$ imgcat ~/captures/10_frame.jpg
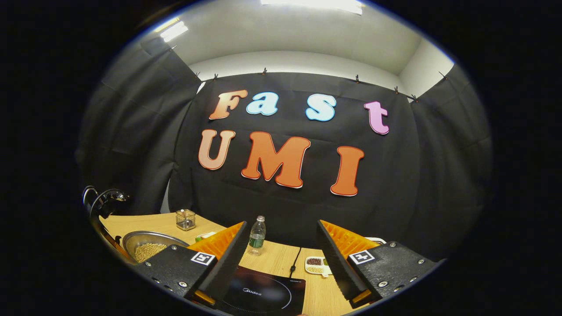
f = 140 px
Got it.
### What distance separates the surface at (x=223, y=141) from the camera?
35 inches

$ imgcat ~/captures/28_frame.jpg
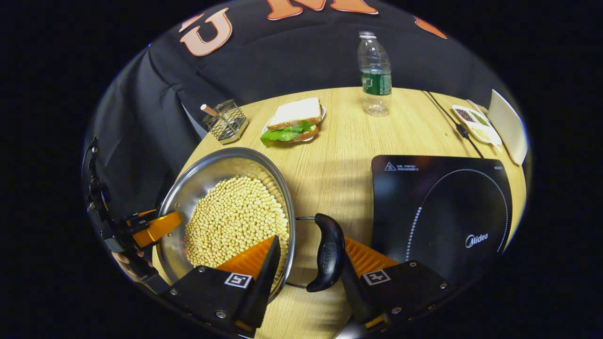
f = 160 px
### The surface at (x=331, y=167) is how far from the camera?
10 inches

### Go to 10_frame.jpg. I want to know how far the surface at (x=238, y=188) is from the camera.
33 inches

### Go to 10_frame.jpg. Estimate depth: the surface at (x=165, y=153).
34 inches

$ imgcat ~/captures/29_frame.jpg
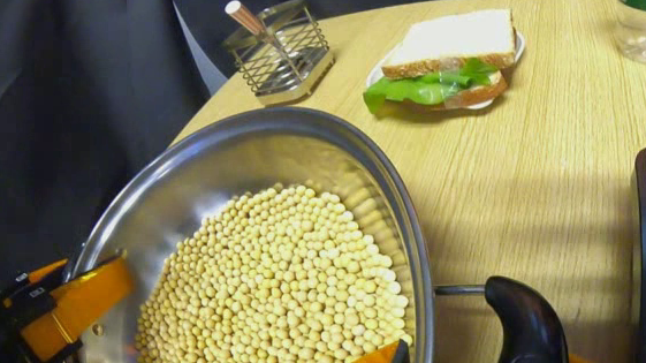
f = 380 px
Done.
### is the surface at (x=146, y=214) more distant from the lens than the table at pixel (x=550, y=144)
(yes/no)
Yes

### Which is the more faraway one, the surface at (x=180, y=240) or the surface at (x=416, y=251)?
The surface at (x=180, y=240)

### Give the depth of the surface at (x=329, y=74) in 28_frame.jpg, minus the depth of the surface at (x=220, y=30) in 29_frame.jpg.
-14 inches

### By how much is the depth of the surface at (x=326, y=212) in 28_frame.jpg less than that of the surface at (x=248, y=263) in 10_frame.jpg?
10 inches

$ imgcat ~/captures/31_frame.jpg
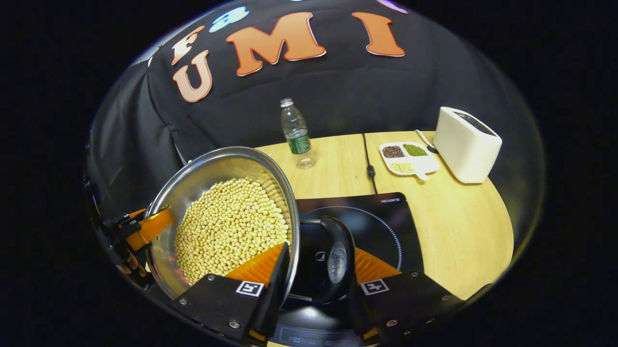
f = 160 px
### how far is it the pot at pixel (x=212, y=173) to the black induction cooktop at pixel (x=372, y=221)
11 inches

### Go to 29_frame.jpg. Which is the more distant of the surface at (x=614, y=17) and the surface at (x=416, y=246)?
The surface at (x=614, y=17)

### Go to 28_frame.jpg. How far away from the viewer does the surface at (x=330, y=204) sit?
8 inches

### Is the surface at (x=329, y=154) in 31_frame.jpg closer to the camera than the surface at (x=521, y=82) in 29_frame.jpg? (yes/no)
No

